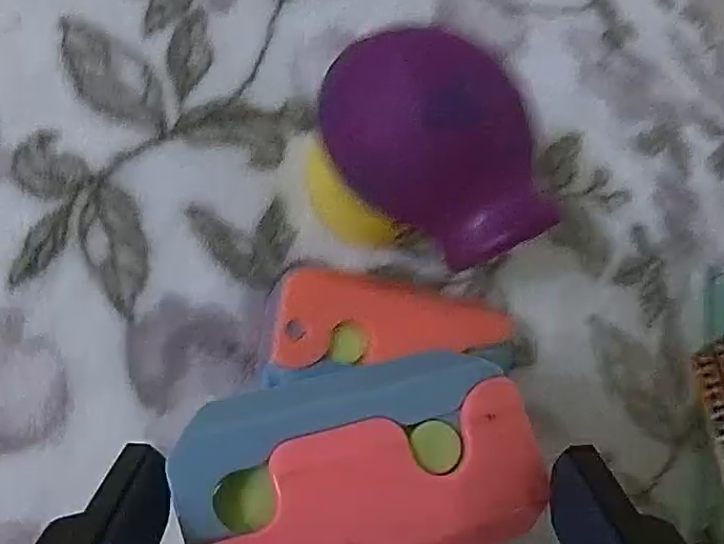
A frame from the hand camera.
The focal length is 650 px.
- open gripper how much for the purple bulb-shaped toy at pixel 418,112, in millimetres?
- About 51 millimetres.
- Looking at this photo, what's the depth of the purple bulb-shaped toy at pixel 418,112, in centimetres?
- It's 15.1 centimetres away.
